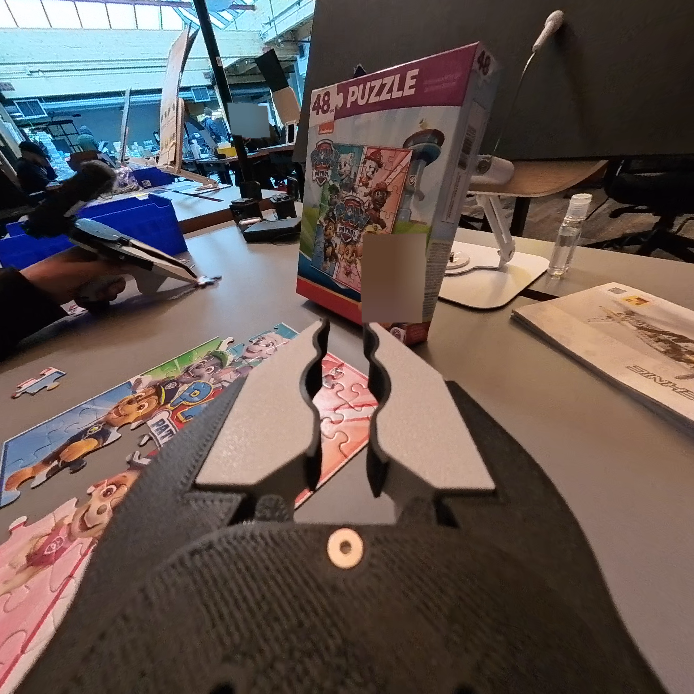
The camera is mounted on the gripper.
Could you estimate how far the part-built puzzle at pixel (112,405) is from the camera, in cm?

27.3

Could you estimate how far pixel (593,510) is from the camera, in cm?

15.6

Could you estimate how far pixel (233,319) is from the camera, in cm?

37.6

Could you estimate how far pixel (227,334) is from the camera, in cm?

34.9

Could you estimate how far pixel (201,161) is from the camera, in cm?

410.0

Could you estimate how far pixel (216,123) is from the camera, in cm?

486.7

